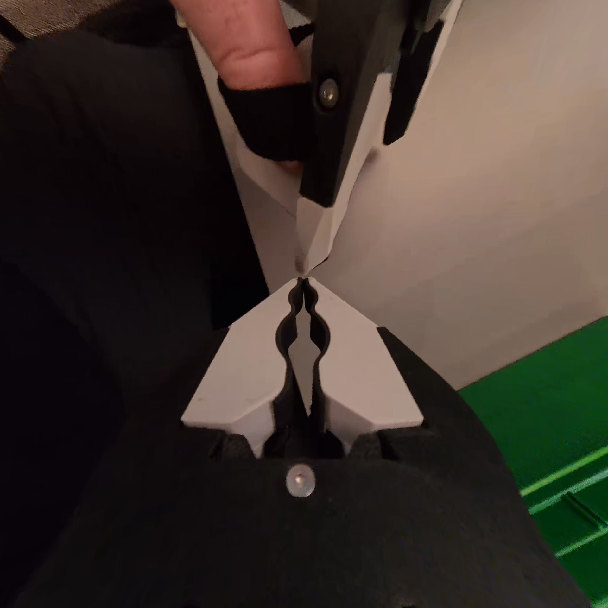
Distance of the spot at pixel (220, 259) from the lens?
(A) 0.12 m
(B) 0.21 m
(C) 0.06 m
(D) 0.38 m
(B) 0.21 m
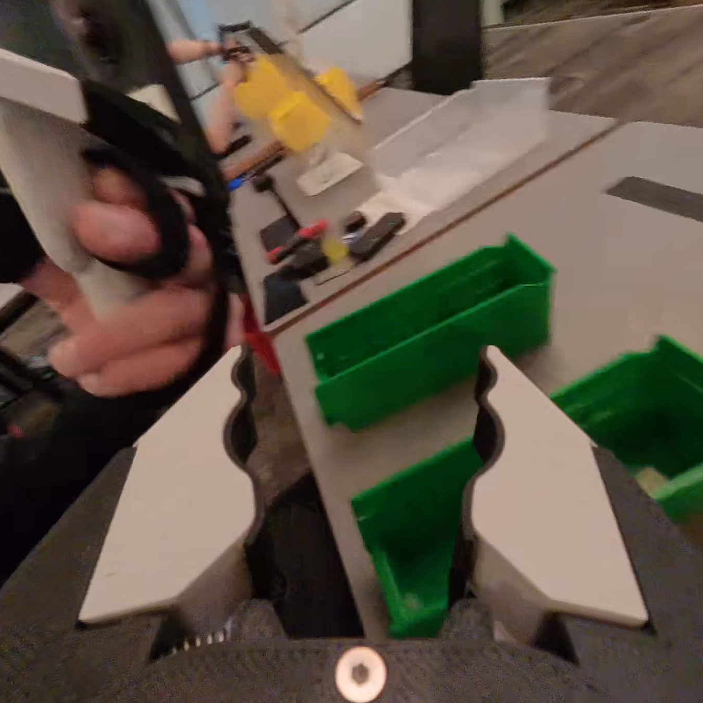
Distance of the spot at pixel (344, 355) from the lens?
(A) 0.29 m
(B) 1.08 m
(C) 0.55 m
(C) 0.55 m
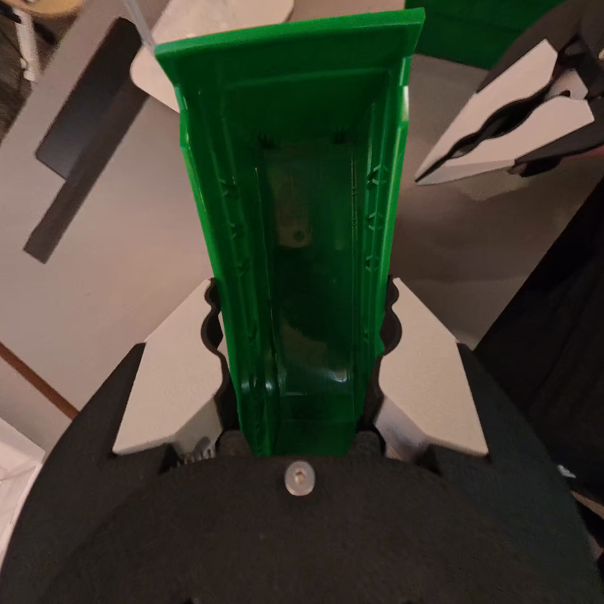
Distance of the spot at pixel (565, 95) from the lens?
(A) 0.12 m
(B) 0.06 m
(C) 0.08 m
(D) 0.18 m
(D) 0.18 m
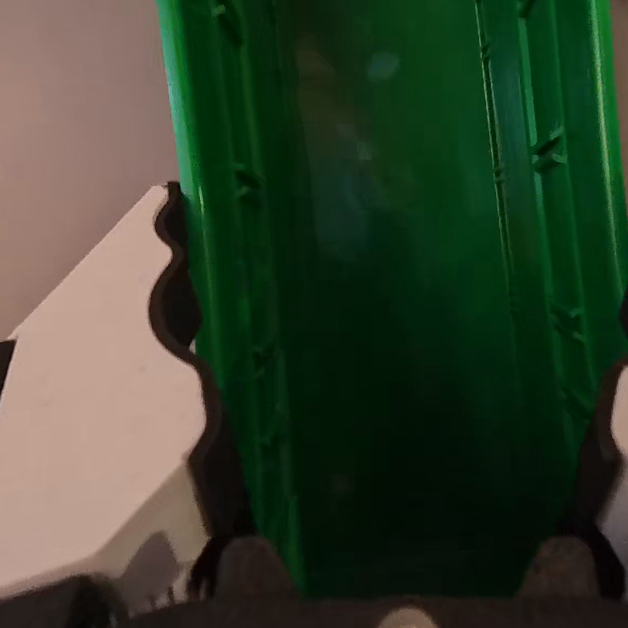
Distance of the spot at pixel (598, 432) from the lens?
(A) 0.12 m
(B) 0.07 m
(B) 0.07 m
